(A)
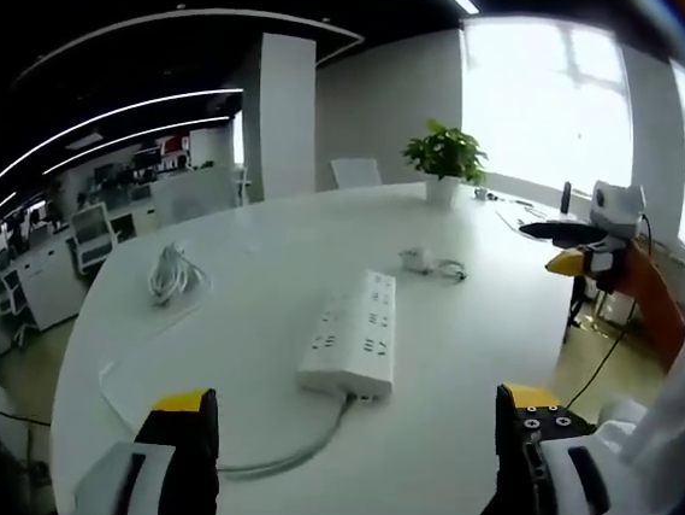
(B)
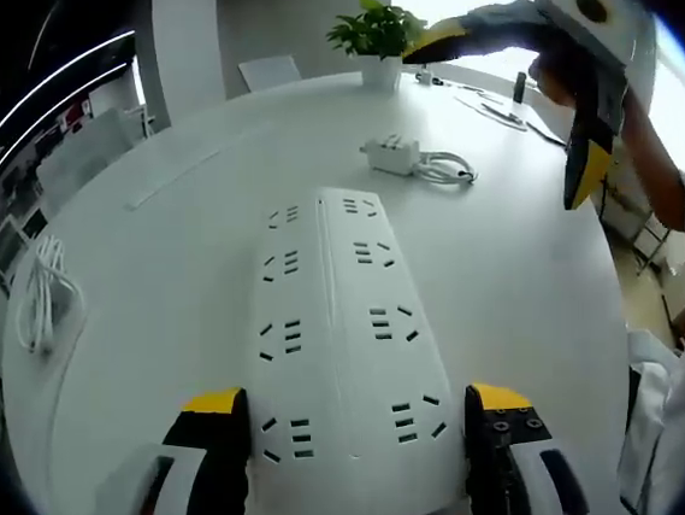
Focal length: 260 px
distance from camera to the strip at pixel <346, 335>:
10.7 cm
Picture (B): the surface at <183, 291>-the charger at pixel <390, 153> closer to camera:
the surface at <183, 291>
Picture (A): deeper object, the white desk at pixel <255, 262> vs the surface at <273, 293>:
the white desk at pixel <255, 262>
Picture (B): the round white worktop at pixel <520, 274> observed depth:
16.3 cm
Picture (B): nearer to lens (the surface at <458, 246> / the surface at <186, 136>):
the surface at <458, 246>
